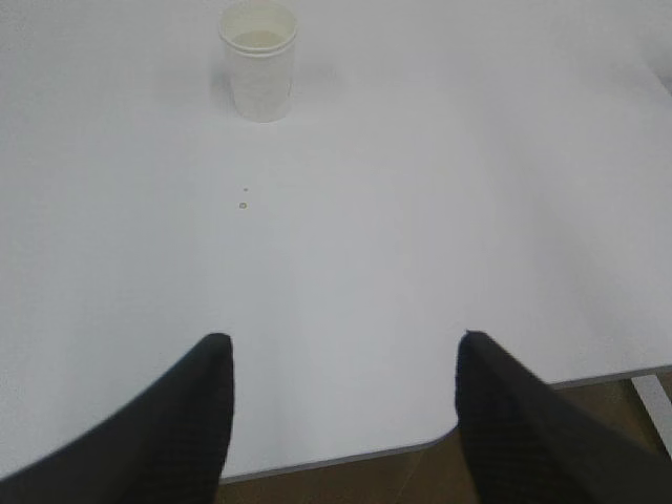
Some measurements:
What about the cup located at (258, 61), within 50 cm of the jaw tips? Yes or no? Yes
